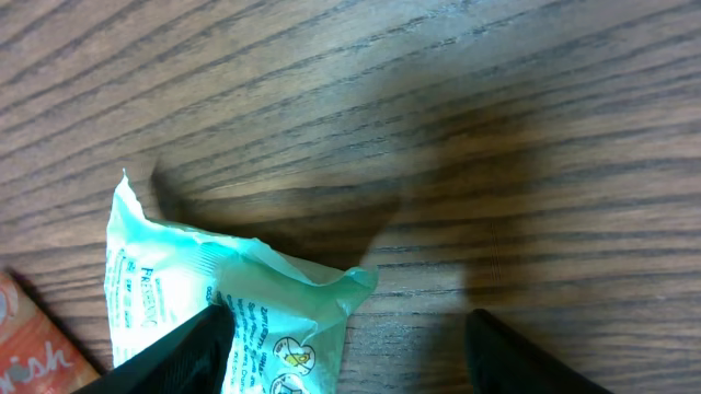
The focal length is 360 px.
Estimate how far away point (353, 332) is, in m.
0.117
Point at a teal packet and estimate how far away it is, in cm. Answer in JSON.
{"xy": [181, 268], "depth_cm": 9.7}
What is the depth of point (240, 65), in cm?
10.2
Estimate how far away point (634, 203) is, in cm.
8.9
